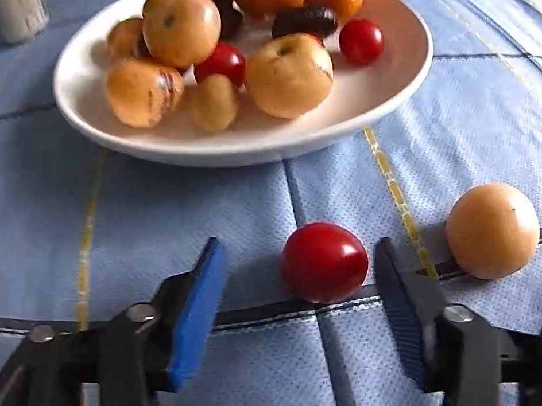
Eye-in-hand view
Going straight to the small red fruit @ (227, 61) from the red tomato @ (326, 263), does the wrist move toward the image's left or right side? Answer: left
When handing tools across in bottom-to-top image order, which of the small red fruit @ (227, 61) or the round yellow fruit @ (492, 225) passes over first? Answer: the round yellow fruit
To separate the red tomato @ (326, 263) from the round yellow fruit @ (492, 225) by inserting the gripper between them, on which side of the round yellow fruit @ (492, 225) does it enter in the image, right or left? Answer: left
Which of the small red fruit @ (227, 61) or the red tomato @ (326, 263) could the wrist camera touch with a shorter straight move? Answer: the red tomato
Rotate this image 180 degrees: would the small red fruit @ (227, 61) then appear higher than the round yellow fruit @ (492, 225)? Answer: no
